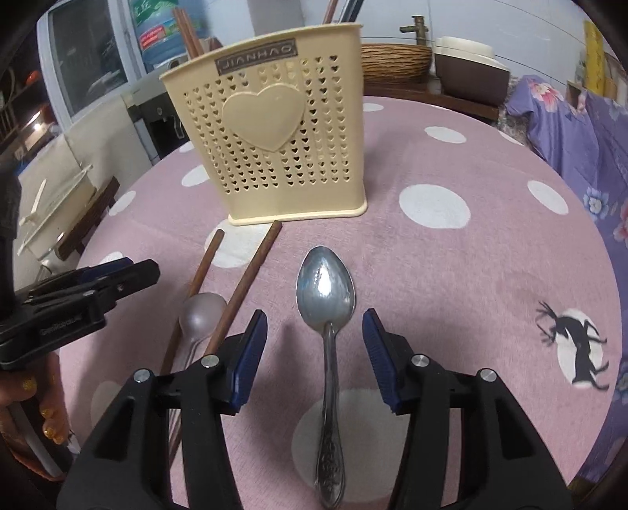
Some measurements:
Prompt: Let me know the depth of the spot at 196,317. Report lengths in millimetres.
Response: about 159 millimetres

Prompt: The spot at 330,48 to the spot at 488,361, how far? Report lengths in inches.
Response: about 8 inches

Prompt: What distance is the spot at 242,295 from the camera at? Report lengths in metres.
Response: about 0.17 metres

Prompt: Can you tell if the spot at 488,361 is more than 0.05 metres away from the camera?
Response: yes

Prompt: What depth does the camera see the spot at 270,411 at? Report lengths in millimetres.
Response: about 114 millimetres

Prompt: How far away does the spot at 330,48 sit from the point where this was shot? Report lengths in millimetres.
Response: about 103 millimetres

